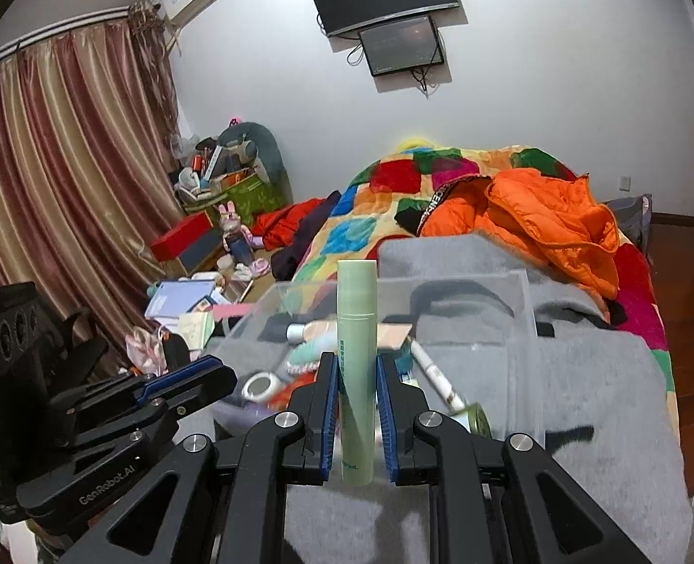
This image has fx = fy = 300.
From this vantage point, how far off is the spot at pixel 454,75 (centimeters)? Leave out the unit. 121
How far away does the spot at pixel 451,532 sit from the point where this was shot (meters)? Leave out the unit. 0.04
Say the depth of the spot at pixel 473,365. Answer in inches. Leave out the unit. 9
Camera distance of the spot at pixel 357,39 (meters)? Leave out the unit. 1.23
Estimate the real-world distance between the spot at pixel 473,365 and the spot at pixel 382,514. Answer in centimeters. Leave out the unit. 15
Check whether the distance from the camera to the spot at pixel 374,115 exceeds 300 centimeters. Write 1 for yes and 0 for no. 0
